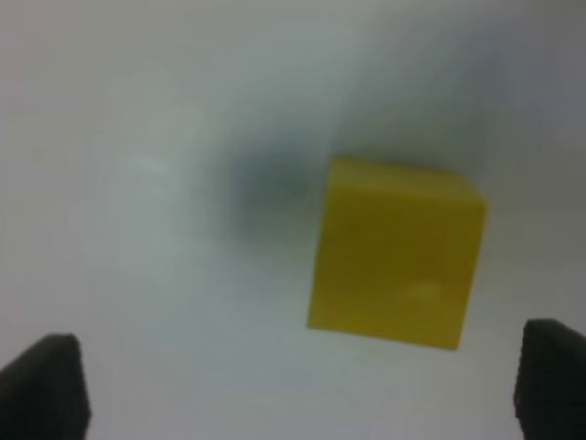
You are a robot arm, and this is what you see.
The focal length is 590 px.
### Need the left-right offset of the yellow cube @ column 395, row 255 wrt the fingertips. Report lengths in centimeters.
2.7 cm to the right.

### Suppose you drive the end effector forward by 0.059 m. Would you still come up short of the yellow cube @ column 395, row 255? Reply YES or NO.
NO.

